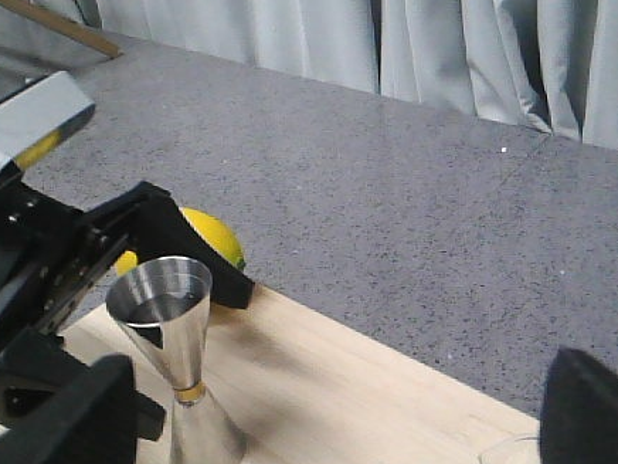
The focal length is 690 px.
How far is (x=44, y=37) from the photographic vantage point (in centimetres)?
105.1

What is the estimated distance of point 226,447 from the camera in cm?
36.5

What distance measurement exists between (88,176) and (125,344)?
0.278 metres

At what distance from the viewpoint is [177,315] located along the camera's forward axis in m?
0.320

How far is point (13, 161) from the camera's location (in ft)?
0.923

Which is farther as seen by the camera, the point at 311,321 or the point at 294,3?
the point at 294,3

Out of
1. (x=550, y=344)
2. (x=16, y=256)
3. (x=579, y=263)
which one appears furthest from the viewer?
(x=579, y=263)

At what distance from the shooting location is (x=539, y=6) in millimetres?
583

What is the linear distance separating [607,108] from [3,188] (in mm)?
497

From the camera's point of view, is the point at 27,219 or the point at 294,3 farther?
the point at 294,3

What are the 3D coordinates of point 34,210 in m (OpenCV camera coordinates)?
(-0.125, -0.010, 0.327)

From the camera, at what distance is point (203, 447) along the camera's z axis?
35.8 cm

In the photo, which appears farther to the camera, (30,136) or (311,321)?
(311,321)

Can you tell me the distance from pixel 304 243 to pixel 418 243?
9.2 centimetres

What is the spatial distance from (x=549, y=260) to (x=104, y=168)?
1.430ft

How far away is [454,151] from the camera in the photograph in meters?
0.649

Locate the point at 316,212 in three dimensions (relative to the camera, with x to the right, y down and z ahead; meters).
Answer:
(0.007, -0.017, 0.593)

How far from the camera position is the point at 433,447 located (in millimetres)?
365

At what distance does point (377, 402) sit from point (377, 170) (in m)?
0.287

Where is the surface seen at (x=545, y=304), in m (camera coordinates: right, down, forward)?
(0.161, 0.049, 0.467)

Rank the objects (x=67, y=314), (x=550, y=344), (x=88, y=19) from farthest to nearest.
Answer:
1. (x=88, y=19)
2. (x=550, y=344)
3. (x=67, y=314)

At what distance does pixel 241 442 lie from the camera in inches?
14.85

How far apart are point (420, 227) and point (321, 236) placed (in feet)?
0.265
